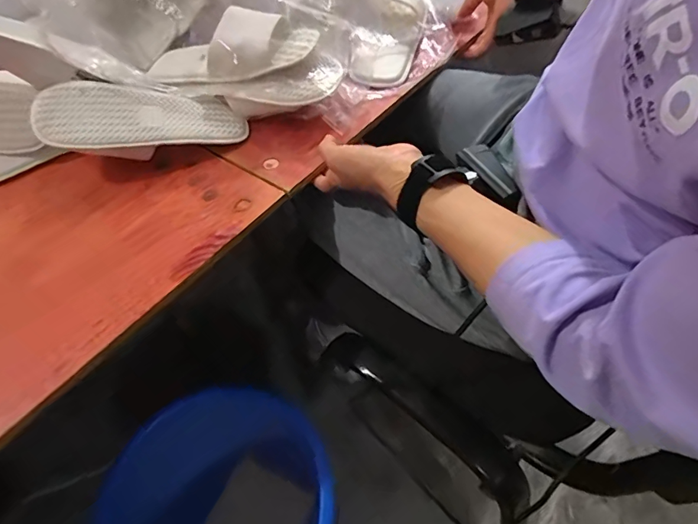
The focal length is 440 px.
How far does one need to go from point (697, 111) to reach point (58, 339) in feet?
1.50

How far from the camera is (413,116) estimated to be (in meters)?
0.60

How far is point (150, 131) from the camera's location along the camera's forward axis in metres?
0.50

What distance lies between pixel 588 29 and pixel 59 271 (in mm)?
500

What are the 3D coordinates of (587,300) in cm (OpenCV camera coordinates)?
(13.5, 2.2, 25.4)

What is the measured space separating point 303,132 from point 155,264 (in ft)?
0.78

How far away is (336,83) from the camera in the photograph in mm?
528

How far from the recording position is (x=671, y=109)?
0.18 m

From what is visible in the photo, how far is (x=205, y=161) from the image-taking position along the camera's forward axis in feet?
1.70

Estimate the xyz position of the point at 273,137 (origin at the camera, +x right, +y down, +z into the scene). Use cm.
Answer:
(-9.2, -15.3, 53.5)

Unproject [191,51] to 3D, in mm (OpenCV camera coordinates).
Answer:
(-214, -286, 588)

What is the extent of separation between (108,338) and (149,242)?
4.47 inches

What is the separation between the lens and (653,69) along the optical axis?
18.7cm

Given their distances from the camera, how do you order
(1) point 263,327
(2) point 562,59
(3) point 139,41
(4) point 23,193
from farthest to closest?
(1) point 263,327
(3) point 139,41
(4) point 23,193
(2) point 562,59

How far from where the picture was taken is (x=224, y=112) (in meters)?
0.54

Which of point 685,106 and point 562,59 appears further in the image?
point 562,59

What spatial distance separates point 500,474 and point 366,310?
0.750 ft

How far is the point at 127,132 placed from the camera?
0.49 m

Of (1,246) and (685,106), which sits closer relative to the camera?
(685,106)

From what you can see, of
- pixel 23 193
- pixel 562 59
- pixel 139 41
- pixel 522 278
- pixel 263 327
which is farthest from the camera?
pixel 263 327

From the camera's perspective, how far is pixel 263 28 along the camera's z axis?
52.8cm

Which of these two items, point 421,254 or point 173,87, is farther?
point 173,87

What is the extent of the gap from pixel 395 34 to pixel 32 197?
0.52m
